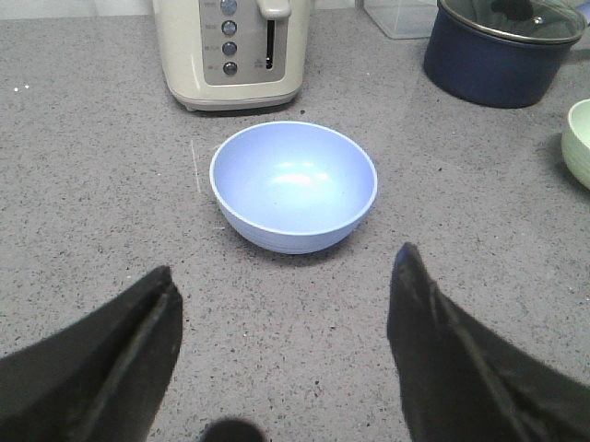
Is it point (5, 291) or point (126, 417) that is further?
point (5, 291)

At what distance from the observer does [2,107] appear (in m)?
0.478

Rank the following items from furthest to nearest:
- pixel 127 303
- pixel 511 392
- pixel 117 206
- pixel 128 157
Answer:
pixel 128 157 → pixel 117 206 → pixel 127 303 → pixel 511 392

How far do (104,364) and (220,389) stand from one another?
233 millimetres

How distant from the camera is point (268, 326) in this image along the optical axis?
32.2 centimetres

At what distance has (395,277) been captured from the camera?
0.367 ft

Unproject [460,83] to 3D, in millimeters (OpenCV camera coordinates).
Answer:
(198, -141, 548)

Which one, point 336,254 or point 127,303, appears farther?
point 336,254

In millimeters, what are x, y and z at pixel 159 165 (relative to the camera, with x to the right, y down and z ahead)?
(-130, -34, 433)

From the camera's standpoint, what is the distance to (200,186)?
0.417 meters

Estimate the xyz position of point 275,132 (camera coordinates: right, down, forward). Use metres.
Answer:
(-0.018, -0.061, 0.403)

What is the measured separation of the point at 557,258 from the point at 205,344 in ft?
0.973

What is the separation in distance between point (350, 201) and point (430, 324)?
29.0cm

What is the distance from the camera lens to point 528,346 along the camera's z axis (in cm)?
32.6

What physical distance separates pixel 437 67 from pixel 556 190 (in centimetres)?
21.1

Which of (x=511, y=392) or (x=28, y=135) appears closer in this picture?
(x=511, y=392)

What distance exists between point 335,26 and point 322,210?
1.263 feet

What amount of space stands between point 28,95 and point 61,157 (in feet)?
0.392

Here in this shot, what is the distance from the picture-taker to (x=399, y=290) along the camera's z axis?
109mm

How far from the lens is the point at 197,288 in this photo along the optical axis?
34.0 cm

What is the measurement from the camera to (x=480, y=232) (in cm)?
40.0

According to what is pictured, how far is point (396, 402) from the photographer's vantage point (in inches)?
11.45

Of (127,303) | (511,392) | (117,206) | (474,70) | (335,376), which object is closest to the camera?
(511,392)
